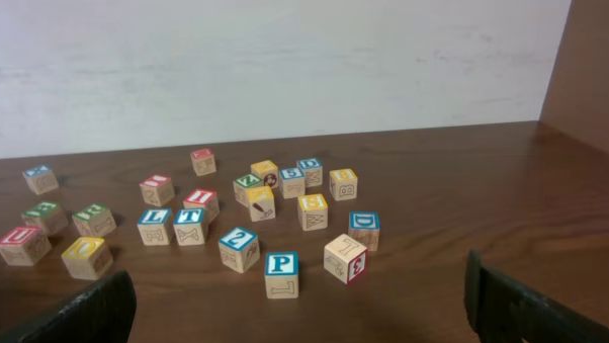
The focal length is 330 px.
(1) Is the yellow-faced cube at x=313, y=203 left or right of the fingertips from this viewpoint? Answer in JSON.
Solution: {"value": "right"}
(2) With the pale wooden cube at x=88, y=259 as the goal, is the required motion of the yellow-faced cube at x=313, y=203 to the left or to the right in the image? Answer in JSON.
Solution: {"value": "left"}
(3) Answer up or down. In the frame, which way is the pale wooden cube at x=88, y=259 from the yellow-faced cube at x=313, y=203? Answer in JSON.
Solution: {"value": "down"}
